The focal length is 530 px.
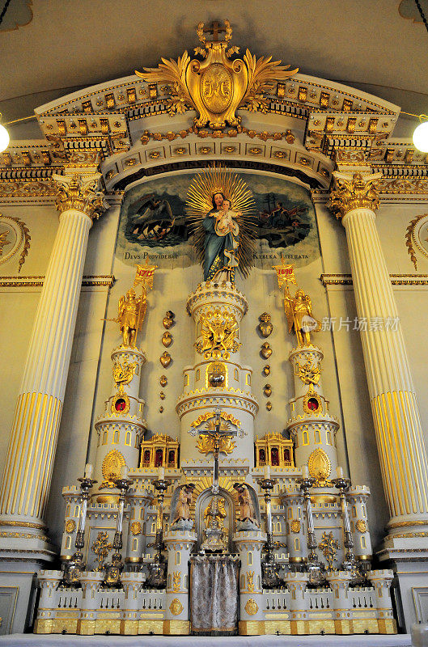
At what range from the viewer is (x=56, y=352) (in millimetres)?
7500

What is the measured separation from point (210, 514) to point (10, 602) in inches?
92.9

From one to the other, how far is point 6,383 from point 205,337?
10.2 feet

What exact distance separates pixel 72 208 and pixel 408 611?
746 cm

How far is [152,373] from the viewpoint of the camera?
27.7 feet

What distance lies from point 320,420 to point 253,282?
292 centimetres

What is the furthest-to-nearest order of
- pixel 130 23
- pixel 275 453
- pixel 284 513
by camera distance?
pixel 130 23, pixel 275 453, pixel 284 513

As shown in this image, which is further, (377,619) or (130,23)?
(130,23)

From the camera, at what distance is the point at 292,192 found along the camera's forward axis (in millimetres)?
10328

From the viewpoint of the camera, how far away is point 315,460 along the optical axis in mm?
7168

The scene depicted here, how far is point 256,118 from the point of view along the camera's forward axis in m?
9.95

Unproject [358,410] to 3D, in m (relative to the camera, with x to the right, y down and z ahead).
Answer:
(2.16, 1.30, 7.90)

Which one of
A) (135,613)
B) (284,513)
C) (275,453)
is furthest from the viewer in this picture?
(275,453)

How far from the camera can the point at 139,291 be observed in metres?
9.12

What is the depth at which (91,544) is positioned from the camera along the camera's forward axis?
618 cm

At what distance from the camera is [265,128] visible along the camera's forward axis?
1005 cm

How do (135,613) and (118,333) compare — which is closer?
(135,613)

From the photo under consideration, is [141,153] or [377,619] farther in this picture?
[141,153]

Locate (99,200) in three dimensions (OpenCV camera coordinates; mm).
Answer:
(-2012, -2160, 9234)

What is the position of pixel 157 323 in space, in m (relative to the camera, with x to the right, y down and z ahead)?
(-0.96, -0.01, 8.93)

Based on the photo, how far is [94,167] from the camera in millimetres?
9281

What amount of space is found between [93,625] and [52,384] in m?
3.17

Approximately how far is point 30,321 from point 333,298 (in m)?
5.04
